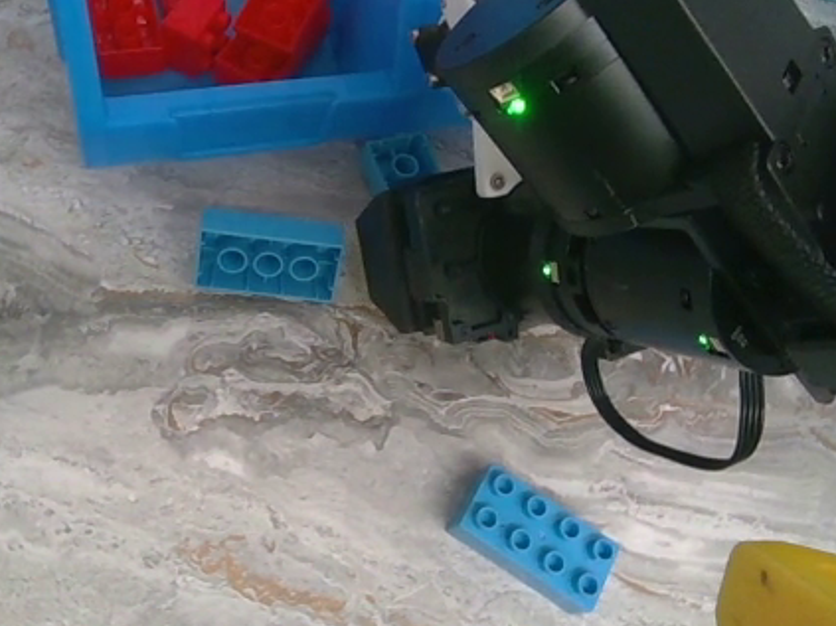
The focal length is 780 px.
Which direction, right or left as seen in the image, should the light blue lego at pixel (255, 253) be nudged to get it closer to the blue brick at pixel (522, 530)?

right

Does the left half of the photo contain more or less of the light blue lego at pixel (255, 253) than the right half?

more

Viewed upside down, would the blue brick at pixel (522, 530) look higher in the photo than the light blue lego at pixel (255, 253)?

yes

